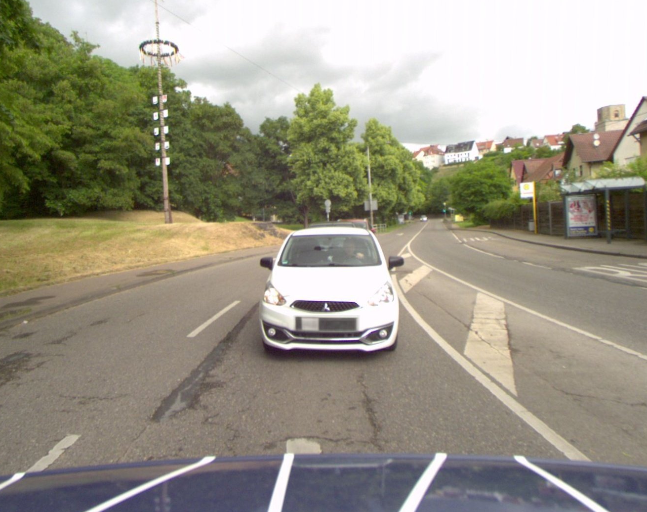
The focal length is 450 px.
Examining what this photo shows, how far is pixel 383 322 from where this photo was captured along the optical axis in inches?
195

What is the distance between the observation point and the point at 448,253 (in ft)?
71.5

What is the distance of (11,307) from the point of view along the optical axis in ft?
29.4

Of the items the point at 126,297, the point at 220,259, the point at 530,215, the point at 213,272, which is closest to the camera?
the point at 126,297

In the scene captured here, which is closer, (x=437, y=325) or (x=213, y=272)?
(x=437, y=325)

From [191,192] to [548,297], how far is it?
42.3m

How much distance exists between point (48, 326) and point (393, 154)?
57515mm

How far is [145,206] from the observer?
45146mm

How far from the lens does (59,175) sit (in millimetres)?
36202

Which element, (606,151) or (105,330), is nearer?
(105,330)

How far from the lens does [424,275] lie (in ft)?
44.1

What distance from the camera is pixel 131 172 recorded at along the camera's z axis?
4158 centimetres

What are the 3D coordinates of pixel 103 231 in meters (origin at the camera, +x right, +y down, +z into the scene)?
(-12.95, -1.40, 25.23)

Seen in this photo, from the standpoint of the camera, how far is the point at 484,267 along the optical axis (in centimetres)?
1538

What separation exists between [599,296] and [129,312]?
954 cm

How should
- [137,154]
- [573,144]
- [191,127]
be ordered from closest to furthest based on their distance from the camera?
[137,154]
[191,127]
[573,144]

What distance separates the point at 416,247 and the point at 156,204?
93.1 ft

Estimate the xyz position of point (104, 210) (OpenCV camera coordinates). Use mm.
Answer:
(-21135, -4267, 41205)

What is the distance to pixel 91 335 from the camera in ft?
23.0

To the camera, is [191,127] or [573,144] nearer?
[191,127]

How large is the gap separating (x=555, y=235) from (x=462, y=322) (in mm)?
22884

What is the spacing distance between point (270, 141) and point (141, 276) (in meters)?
49.5

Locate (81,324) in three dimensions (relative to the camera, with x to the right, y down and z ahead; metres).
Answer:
(-4.32, 1.21, 7.70)
